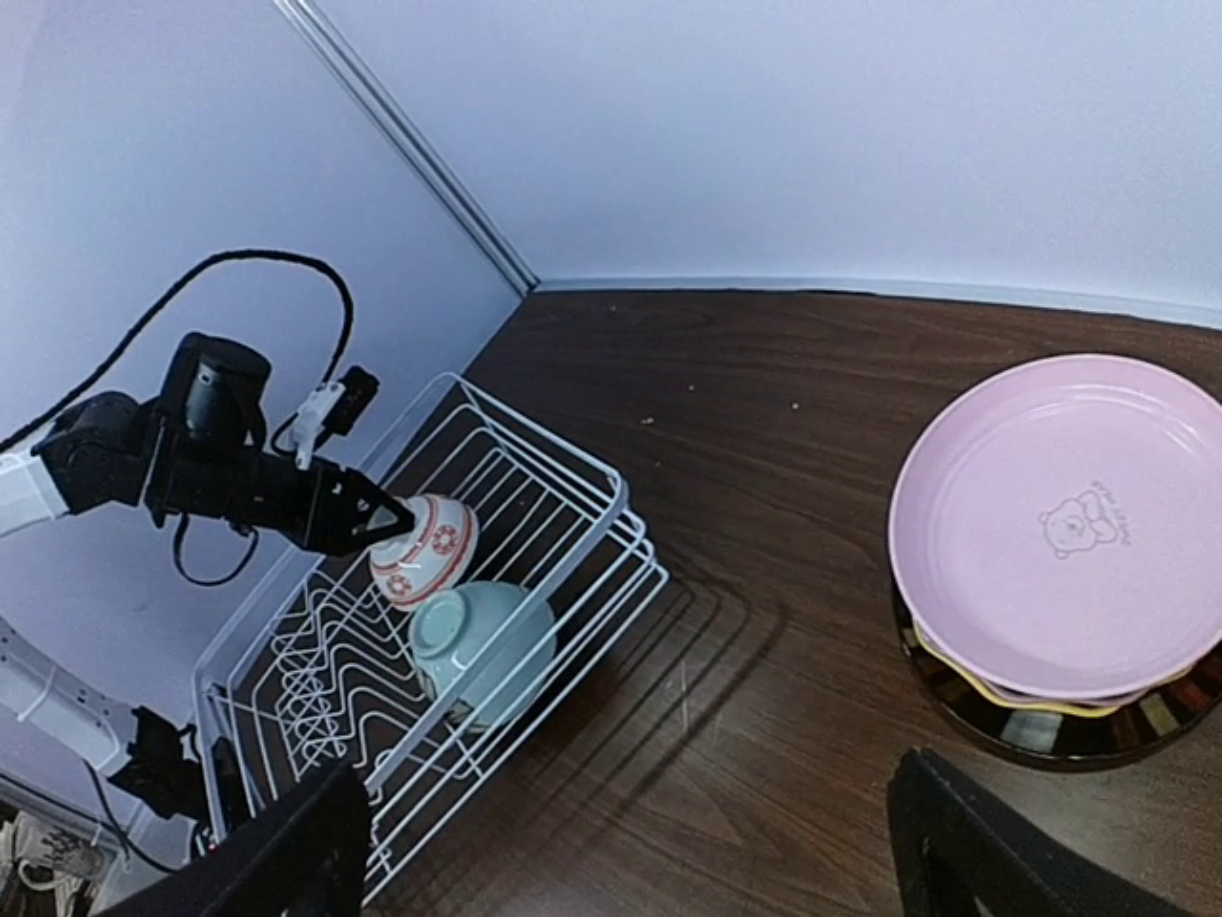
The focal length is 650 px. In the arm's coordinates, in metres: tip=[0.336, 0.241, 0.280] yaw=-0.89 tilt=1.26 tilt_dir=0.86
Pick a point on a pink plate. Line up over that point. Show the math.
Pink plate: pixel (1070, 526)
Where the gripper would land: (894, 895)
Error right in the picture ≈ 0.139 m
Error up in the picture ≈ 0.140 m
Picture right, in the arm's axes = (cos(yaw), sin(yaw)) = (cos(-0.89), sin(-0.89)) = (0.629, -0.777)
Picture up, in the arm's axes = (-sin(yaw), cos(yaw)) = (0.777, 0.629)
Move = error right × picture right + error up × picture up = 0.139 × (0.629, -0.777) + 0.140 × (0.777, 0.629) = (0.196, -0.020) m
New position = tip + move = (0.336, 0.241) + (0.196, -0.020) = (0.532, 0.221) m
Length of the move = √(0.196² + (-0.020)²) = 0.197 m
Lined up before the move (within 0.02 m)? 0.197 ≥ 0.02, so no
